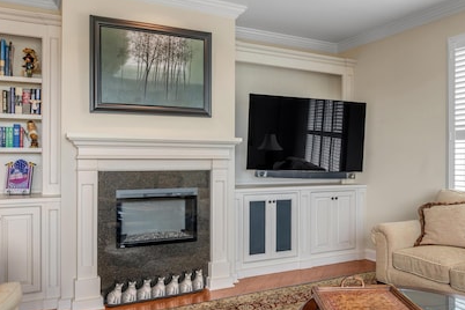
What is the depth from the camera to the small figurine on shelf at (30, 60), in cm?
357.2
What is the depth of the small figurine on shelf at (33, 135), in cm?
356.6
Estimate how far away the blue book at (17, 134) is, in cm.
353.7
